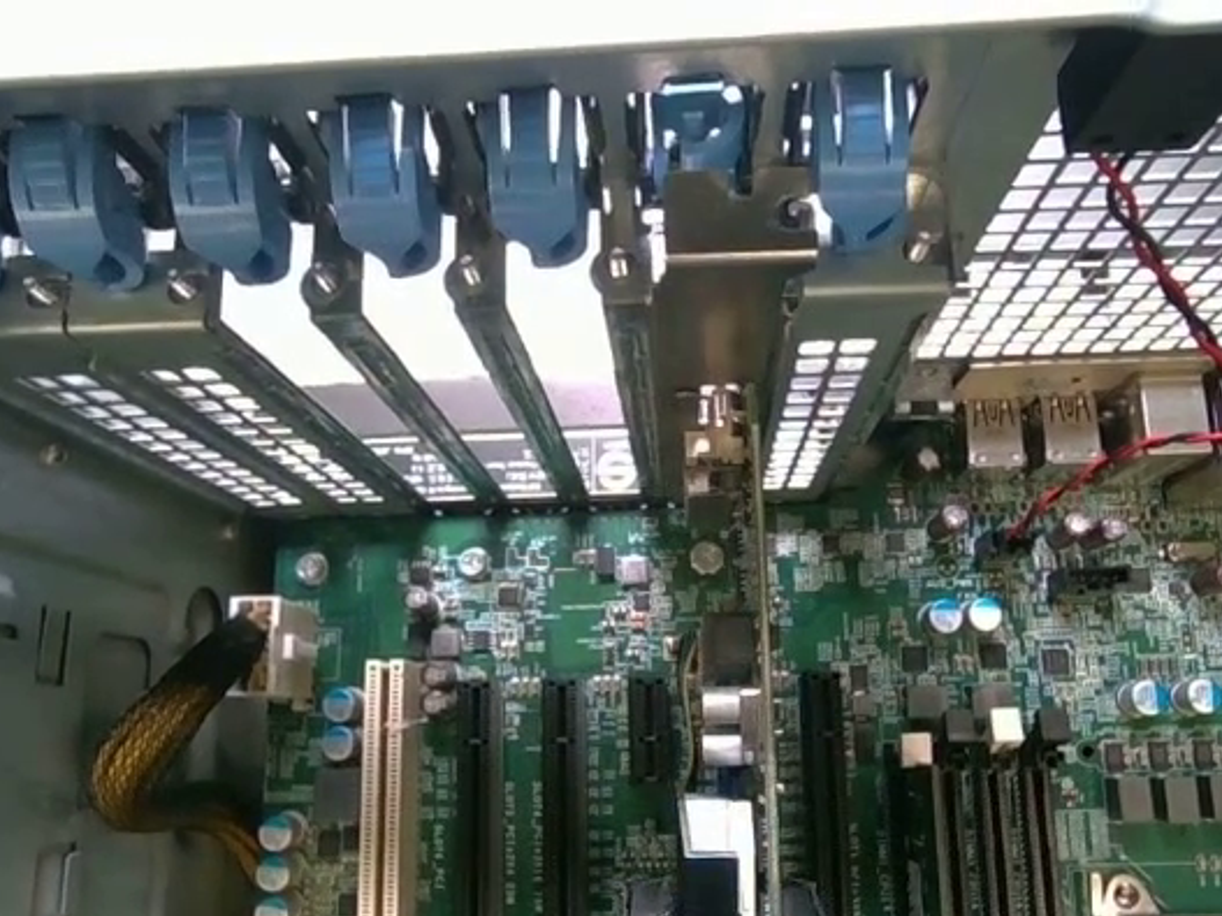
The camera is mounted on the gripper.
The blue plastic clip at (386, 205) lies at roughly 11 centimetres from the camera.
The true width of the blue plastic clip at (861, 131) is 1 centimetre.
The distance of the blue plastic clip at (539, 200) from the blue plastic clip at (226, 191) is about 4 centimetres.
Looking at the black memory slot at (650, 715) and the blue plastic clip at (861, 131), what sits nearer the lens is the blue plastic clip.
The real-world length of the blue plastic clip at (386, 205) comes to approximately 2 centimetres.
